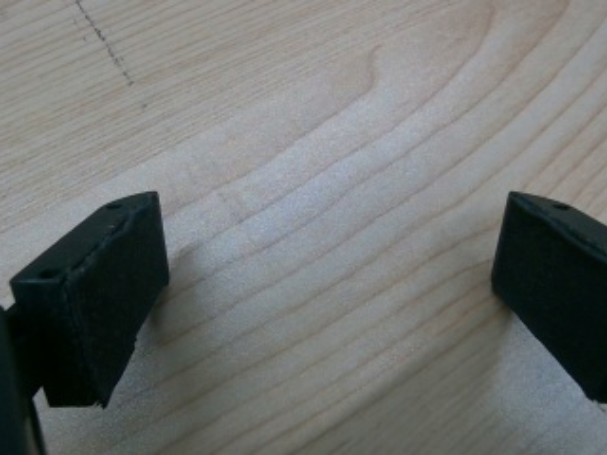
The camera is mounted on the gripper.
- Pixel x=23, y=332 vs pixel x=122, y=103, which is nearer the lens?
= pixel x=23, y=332
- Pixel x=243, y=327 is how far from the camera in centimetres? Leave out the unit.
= 10.3
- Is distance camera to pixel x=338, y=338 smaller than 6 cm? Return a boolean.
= False
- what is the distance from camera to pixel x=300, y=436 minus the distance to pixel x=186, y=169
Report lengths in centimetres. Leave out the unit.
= -2.5
